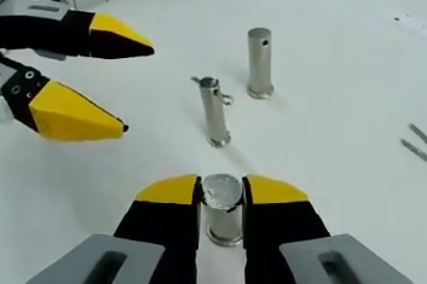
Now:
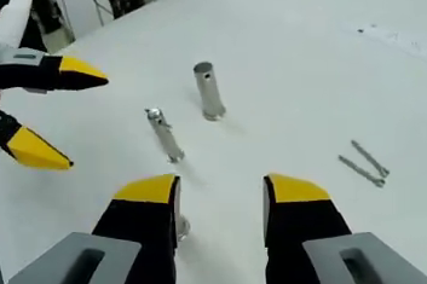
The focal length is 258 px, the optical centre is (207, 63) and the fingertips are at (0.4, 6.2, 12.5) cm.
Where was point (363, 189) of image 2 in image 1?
[425, 174]
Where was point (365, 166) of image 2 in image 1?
out of view
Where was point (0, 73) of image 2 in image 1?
[8, 26]
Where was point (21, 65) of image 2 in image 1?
[37, 19]
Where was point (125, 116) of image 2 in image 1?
[158, 96]
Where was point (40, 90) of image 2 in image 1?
[57, 54]
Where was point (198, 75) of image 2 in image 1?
[254, 41]
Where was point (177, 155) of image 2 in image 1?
[222, 138]
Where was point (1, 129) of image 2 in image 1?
[17, 87]
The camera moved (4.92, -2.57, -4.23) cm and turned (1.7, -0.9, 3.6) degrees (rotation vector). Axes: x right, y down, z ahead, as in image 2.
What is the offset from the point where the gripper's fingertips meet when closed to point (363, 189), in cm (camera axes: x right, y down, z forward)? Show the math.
Match in image 1: (425, 174)
Lens distortion: too large to triangulate
Depth ~ 17.1 cm
Right of the camera ~ 13.3 cm
Down from the camera ~ 10.8 cm
Offset = (right, down, depth) - fingertips = (13.3, 10.8, 17.1) - (0.4, 6.2, 12.5) = (12.9, 4.6, 4.6) cm
Between the fingers? no
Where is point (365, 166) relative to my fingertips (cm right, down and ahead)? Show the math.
Match in image 1: out of view, so can't triangulate
Depth ~ 18.8 cm
Right of the camera ~ 14.4 cm
Down from the camera ~ 9.3 cm
Offset = (right, down, depth) - fingertips = (14.4, 9.3, 18.8) - (0.4, 6.2, 12.5) = (14.0, 3.1, 6.3) cm
Between the fingers? no
